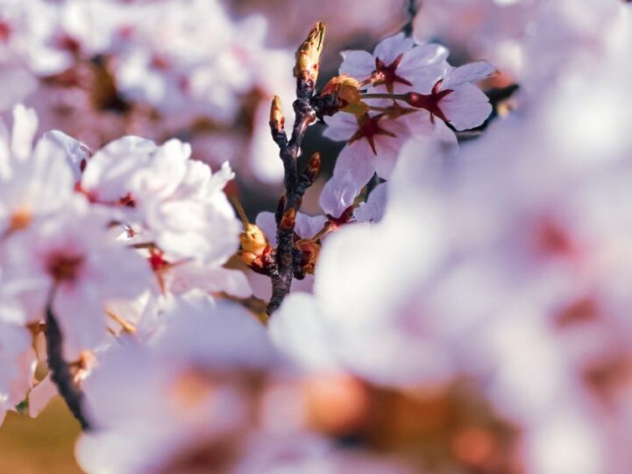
How far away does the sakura flower near (75, 272) sit from the point where this was shot? -> I'd say 19.1 cm.
How far away does the brown stem near (291, 166) sit from the point where this was shot? -> I'd say 23.3 cm.
How far away does pixel (614, 172) sit from the point where this was shot? -> I'd say 13.5 cm.
How far away does pixel (424, 324) sit from the point where this was shot? -> I'd say 14.0 cm.
How far away does pixel (415, 320) sit from the point where this was shot? -> I'd say 14.0 cm.
How far away does pixel (508, 271) sit from the point where this was shot? -> I'd say 13.7 cm.
how far is it the sakura flower near (75, 272) to the brown stem near (291, 166) -> Somewhere around 6.0 cm.
